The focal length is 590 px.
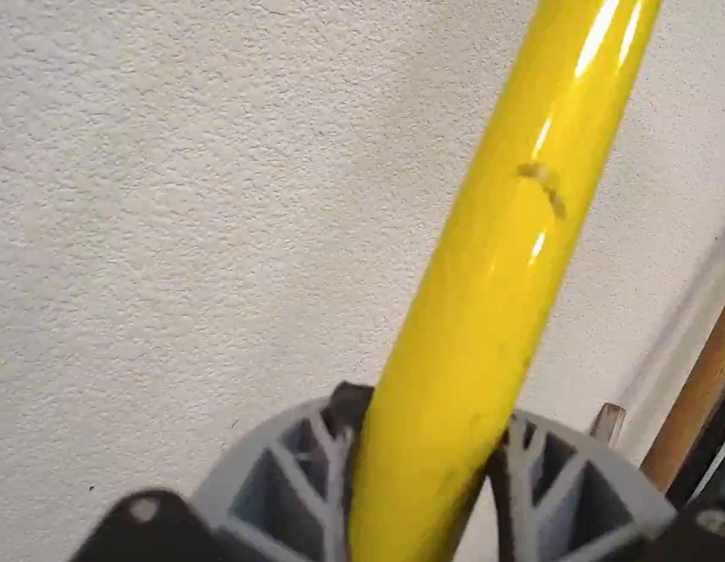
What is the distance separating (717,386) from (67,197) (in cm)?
59.0

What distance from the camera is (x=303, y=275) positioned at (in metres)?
0.35

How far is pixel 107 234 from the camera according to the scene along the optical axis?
286 mm

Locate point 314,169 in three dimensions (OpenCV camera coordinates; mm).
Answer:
(-28, -61, 326)

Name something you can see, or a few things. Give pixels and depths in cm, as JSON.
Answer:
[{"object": "thin yellow pole", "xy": [548, 145], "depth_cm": 10.6}]

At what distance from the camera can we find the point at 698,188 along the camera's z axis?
1.742 feet

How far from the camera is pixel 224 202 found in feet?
1.01

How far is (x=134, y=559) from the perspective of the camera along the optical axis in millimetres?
74

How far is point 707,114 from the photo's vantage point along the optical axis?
492 millimetres

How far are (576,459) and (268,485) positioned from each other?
0.170ft

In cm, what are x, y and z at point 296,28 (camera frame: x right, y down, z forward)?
(-3.5, -12.7, 29.0)

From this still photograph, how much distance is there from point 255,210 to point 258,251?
24 millimetres

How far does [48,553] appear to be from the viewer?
1.098 feet

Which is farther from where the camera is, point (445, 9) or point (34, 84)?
point (445, 9)

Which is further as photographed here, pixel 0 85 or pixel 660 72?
pixel 660 72

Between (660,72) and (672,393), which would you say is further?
(672,393)

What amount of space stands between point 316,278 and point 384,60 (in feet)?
0.43

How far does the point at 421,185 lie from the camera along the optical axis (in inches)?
14.37
